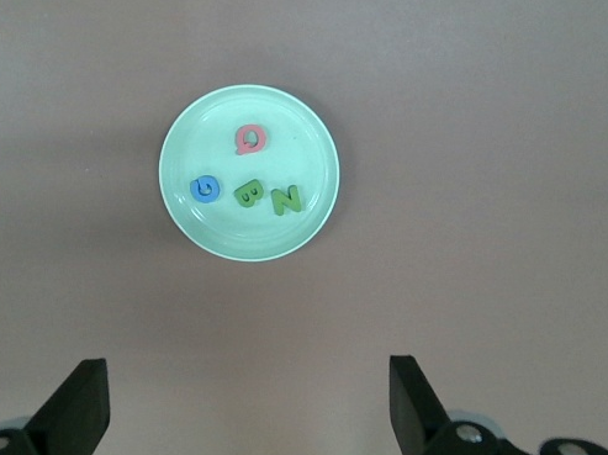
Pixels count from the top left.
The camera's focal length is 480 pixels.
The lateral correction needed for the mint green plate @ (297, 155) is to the right.
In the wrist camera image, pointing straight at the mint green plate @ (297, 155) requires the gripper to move up.
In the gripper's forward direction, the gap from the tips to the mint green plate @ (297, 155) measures 38.4 centimeters.
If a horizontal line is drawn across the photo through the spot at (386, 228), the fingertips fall below it.
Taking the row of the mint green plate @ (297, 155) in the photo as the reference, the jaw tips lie below it.
